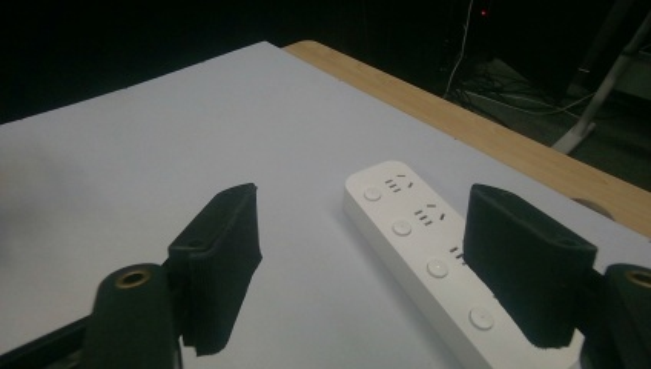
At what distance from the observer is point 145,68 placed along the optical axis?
614 millimetres

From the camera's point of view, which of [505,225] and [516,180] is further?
[516,180]

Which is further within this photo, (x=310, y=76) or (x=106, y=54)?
(x=106, y=54)

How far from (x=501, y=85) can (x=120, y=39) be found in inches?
67.38

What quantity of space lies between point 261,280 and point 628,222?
35.9cm

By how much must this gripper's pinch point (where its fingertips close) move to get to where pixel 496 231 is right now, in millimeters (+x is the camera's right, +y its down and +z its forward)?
(35, 6, -27)

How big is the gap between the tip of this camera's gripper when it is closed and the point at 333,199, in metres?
0.215

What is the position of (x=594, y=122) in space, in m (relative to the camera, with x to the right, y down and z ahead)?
(1.203, -0.276, 1.475)

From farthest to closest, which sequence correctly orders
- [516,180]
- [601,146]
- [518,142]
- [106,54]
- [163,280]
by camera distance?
[601,146]
[106,54]
[518,142]
[516,180]
[163,280]

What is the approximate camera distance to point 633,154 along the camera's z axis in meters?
1.327

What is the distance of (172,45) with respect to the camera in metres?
0.642

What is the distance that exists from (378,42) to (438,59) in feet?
0.967

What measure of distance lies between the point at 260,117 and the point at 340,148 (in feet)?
0.385

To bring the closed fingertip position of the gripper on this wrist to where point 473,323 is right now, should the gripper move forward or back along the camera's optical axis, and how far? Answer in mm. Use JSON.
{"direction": "forward", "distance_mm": 97}

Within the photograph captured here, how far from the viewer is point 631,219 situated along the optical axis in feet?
1.084

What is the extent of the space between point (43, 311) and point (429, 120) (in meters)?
0.439

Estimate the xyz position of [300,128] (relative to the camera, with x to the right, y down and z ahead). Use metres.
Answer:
(-0.030, -0.068, 0.408)

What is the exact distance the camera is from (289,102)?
1.470 ft

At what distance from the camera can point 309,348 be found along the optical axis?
0.231 metres

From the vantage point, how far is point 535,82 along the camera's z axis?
4.888 ft

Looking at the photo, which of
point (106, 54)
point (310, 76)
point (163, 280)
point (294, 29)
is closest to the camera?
point (163, 280)

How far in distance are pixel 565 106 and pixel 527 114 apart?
196mm

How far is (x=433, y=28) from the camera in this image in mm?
1472

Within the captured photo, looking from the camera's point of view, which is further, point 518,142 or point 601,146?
point 601,146

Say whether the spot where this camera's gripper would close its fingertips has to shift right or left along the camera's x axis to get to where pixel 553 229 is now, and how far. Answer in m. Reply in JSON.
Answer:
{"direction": "right", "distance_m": 0.042}

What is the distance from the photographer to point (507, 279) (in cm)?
8.3

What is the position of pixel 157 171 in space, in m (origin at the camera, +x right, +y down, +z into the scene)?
(-0.180, -0.014, 0.357)
